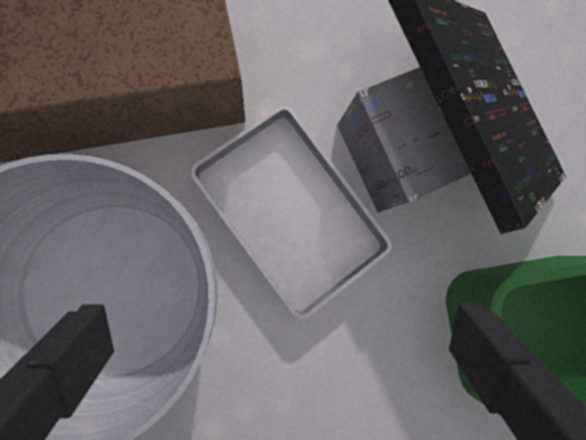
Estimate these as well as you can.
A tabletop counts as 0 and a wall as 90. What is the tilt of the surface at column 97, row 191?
67°

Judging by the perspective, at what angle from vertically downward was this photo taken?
8°

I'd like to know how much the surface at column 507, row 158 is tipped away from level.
34°

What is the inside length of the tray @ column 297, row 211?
10 cm

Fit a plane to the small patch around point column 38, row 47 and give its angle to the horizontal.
0°

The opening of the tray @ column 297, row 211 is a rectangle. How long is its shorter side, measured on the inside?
6 cm

